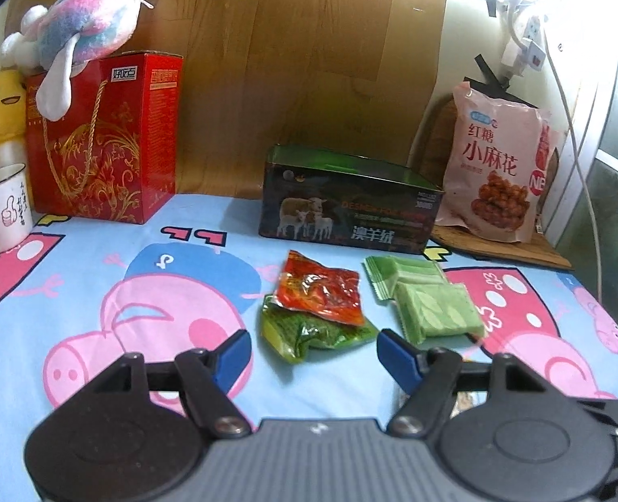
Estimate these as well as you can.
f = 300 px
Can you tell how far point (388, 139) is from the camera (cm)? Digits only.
43.0

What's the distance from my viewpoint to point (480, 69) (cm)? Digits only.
37.7

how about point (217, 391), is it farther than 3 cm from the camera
Yes.

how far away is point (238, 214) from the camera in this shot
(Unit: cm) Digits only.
36.5

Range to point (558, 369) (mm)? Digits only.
203

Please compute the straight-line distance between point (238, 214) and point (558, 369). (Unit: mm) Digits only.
406

